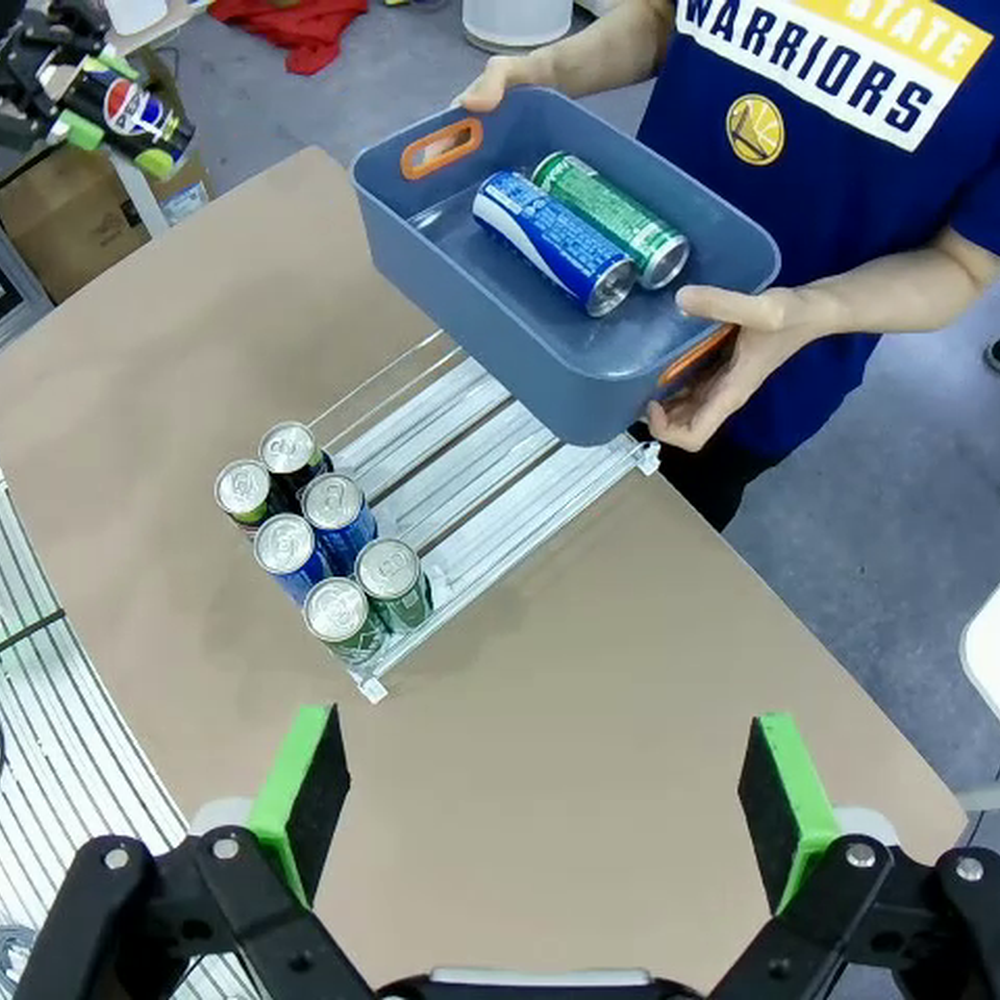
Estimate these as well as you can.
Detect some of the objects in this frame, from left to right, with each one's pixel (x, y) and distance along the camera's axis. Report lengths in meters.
cardboard box: [188, 190], 1.835 m
blue soda can: [286, 548], 0.595 m
green soda can: [338, 613], 0.578 m
blue soda can: [340, 517], 0.607 m
green soda can: [390, 573], 0.592 m
silver metal rack: [448, 463], 0.777 m
blue soda can: [553, 238], 0.532 m
green soda can: [659, 251], 0.522 m

